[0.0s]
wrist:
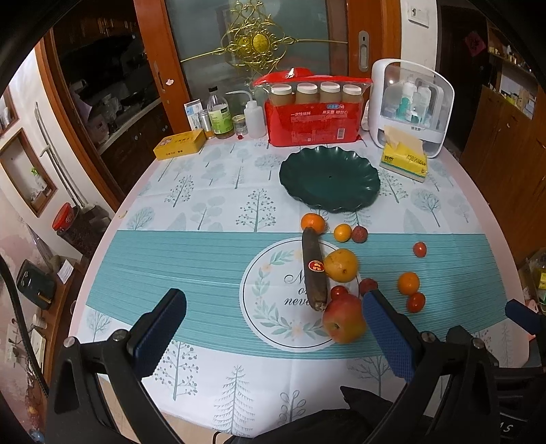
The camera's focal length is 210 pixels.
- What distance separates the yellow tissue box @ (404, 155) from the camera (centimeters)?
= 44.6
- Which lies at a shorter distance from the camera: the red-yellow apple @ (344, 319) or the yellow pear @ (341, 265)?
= red-yellow apple
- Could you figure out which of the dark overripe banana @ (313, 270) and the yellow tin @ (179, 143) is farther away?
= yellow tin
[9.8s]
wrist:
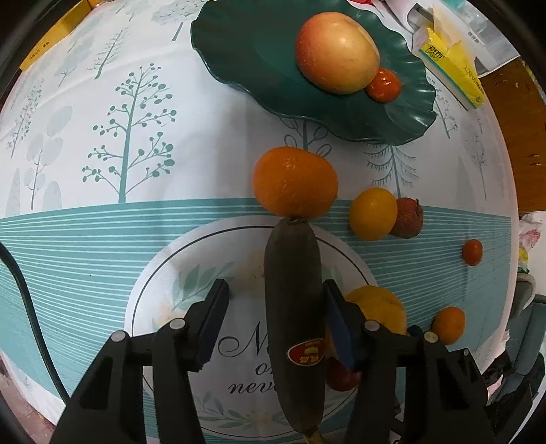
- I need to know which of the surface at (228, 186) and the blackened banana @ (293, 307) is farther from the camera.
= surface at (228, 186)
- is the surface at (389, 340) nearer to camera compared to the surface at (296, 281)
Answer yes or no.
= Yes
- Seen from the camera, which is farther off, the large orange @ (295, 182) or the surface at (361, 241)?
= surface at (361, 241)
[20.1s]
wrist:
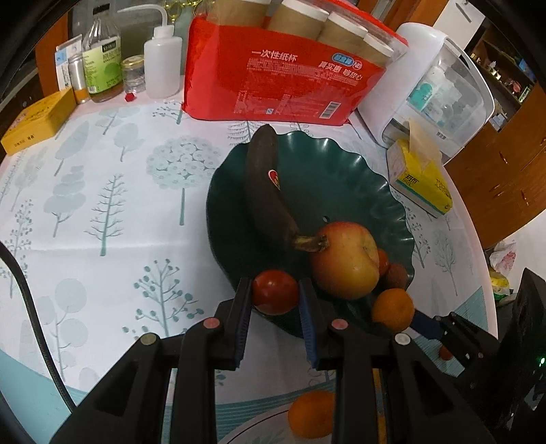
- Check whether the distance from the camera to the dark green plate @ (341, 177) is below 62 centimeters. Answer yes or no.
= Yes
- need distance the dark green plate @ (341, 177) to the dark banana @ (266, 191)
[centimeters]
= 13.1
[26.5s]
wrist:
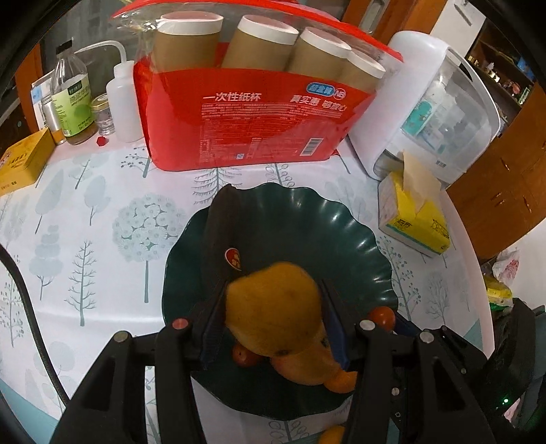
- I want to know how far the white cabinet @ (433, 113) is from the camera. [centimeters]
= 25.9
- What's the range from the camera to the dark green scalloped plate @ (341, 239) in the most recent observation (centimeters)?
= 24.4
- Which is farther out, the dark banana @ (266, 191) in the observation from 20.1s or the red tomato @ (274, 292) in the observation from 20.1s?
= dark banana
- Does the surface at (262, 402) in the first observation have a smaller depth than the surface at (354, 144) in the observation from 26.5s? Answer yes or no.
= Yes
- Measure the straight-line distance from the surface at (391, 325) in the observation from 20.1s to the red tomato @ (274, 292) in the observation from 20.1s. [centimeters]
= 10.7
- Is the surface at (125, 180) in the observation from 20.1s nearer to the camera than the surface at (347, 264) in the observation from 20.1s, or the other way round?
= surface at (347, 264) in the observation from 20.1s
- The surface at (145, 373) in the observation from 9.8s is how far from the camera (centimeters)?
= 11.2
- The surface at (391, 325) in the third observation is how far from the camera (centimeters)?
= 13.6
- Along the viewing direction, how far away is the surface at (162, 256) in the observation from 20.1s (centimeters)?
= 16.6
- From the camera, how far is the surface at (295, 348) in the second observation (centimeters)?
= 9.9
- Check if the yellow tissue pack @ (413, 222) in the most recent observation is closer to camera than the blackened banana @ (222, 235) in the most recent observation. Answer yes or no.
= No
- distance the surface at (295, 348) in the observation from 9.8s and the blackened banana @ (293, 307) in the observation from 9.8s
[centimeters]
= 2.6
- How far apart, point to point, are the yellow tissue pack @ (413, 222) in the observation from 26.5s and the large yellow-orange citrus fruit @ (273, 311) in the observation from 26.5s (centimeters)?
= 26.0
